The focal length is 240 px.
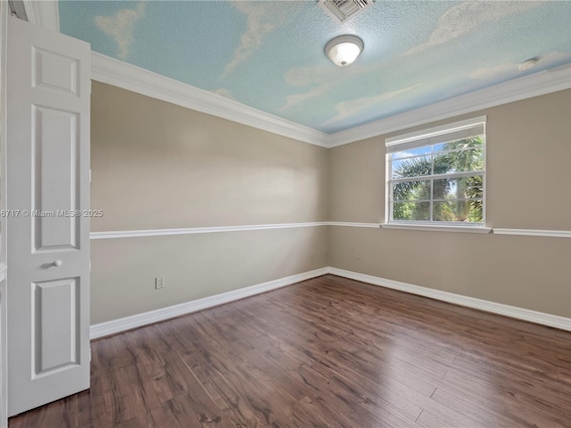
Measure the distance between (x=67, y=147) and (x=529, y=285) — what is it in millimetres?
4268

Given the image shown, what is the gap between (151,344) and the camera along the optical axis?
2.23 metres

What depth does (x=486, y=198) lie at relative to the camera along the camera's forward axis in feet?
9.23

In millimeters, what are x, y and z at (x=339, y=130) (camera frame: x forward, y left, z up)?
(4176, -946, 1459)

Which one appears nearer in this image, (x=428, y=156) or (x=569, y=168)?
(x=569, y=168)

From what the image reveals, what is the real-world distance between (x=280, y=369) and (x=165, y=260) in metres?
1.70

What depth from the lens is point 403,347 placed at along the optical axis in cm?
209

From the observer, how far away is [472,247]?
2888 millimetres

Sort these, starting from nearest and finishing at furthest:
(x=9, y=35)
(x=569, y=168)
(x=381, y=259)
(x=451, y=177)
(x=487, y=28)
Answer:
(x=9, y=35) → (x=487, y=28) → (x=569, y=168) → (x=451, y=177) → (x=381, y=259)

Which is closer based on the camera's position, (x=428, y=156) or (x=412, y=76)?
(x=412, y=76)

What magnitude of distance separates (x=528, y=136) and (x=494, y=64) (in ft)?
2.98

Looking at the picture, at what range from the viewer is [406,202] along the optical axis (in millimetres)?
3608

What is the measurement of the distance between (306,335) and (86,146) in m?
2.32

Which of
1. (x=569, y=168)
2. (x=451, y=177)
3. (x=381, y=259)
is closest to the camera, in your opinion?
(x=569, y=168)

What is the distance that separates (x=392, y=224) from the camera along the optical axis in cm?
366

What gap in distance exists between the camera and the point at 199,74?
98.5 inches

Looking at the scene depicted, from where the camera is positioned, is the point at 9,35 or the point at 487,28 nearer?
the point at 9,35

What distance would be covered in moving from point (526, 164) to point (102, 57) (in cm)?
437

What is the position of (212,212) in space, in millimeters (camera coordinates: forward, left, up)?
(3090, 903, 21)

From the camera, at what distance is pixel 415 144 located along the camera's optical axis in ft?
11.3

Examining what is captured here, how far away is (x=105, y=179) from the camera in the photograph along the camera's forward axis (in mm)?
2387

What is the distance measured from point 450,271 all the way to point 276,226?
2.45 meters

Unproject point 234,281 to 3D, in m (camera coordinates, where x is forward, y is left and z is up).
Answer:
(3.28, 0.67, -0.90)
